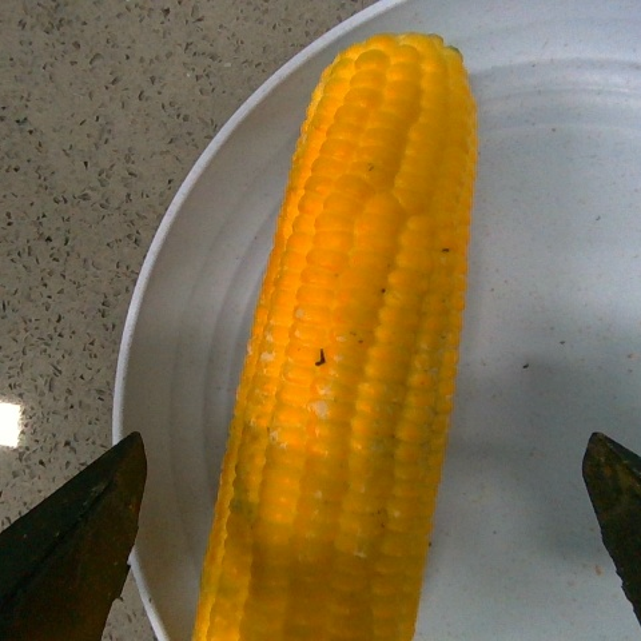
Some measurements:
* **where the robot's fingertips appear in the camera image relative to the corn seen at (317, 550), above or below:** above
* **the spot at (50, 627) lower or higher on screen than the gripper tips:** lower
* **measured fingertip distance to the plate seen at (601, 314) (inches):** 3.2
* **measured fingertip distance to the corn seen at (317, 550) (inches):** 0.8
